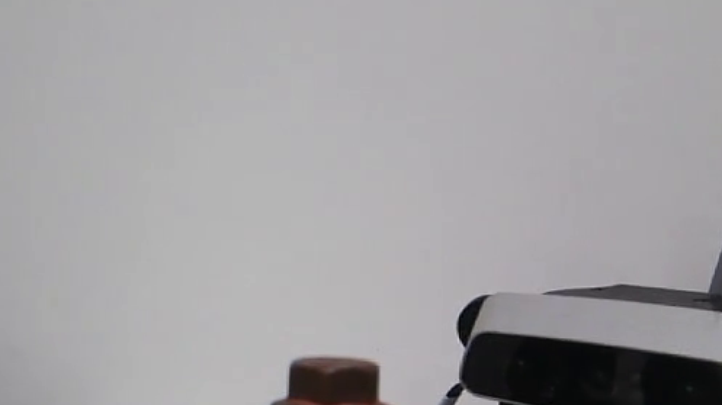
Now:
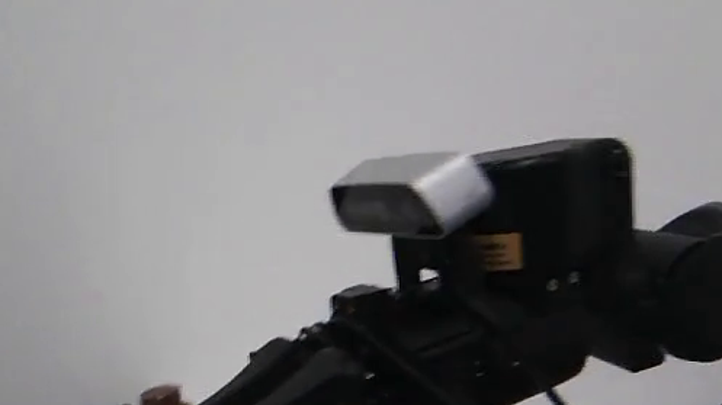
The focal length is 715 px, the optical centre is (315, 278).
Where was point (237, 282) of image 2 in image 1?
[151, 341]
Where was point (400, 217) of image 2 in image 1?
moved
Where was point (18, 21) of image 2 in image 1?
out of view
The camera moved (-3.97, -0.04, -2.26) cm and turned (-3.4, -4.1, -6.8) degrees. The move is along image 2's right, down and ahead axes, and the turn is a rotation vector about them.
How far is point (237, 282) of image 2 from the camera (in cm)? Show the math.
Match in image 1: (151, 341)
Lens distortion: small
Without the rotation = (151, 341) rotated by (3.4, 4.1, 6.8) degrees = (201, 281)
Shift in x = 201 − 237 = -36 px
Pixels from centre = 201 − 315 = -114 px
Depth = (focal length × move right − pixels from centre × move ahead) / shift = (715 × (-3.97) − (-114) × (-2.26)) / (-36) = (-2838.55 − 257.64) / (-36) = -3096.19 / (-36) = 86.0 cm
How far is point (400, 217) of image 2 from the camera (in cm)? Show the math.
Match in image 1: it moved, so can't triangulate
Estimated depth ≈ 26.6 cm
